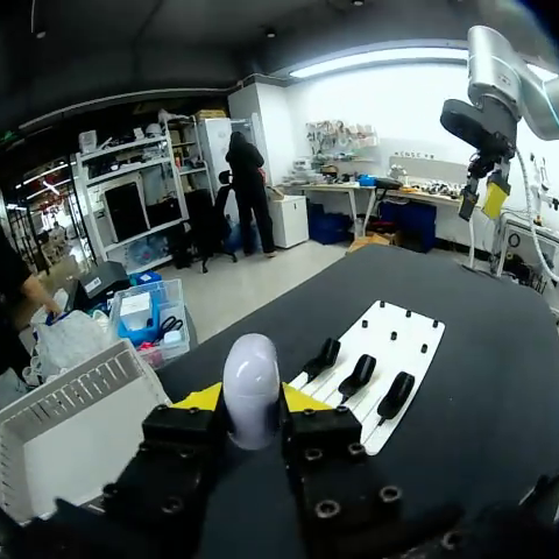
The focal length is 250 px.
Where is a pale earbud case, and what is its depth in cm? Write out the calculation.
Location: (250, 370)
Edge pixels: (221, 391), (280, 391)
Apparent span = 280 - 221 = 59 px
Physical span: about 2.3 cm
Distance = focal length * physical span / apparent span = 250 * 2.3 / 59 = 9.7 cm
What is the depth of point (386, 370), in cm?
31.5
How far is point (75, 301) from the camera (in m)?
1.056
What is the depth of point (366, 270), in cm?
61.9
